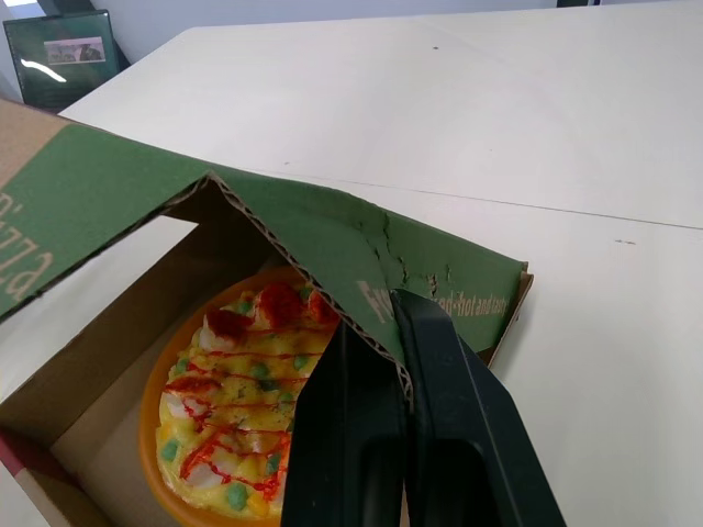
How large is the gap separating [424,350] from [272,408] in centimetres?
18.5

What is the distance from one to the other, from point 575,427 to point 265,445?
0.512 ft

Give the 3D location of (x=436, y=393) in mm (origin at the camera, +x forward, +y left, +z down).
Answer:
(61, -12, 18)

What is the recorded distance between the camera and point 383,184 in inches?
14.59

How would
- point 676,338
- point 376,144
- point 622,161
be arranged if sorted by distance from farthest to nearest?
point 376,144
point 622,161
point 676,338

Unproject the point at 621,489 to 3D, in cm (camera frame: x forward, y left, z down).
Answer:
(19.1, -12.2, 9.9)

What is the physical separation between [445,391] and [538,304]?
0.221 metres

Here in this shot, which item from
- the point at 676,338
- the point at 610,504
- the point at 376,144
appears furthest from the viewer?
the point at 376,144

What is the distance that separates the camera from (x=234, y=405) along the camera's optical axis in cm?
23.7

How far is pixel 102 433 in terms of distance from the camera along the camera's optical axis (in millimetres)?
262

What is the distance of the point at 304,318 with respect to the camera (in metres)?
0.266

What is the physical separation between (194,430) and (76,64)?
1.137 m

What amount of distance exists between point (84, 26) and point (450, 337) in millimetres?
1225

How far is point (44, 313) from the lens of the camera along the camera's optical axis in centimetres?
35.2

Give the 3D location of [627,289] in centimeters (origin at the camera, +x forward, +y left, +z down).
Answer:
(25.6, -16.7, 1.2)

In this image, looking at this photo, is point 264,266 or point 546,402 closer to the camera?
point 546,402

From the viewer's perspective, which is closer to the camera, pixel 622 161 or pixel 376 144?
pixel 622 161

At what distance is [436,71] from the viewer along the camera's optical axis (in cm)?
50.1

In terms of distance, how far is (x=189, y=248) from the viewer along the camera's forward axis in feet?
1.011

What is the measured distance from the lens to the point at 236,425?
22.9 centimetres

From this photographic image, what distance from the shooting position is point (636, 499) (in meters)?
0.188

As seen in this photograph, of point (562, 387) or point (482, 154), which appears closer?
point (562, 387)

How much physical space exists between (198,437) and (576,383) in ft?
0.667
